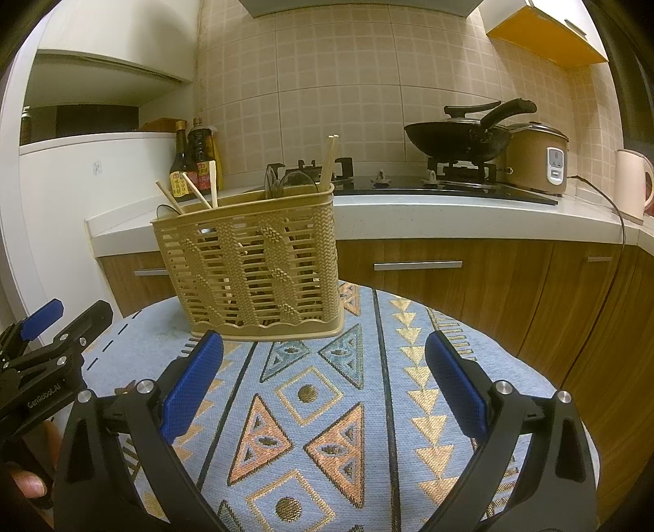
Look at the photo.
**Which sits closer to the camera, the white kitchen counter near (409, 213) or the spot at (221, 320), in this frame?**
spot at (221, 320)

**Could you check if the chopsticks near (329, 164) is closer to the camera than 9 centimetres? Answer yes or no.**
no

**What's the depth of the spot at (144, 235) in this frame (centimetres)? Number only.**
37.8

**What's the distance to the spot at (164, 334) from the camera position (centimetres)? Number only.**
27.2

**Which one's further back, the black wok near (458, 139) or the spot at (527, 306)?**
black wok near (458, 139)

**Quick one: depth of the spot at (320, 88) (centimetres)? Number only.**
75.3

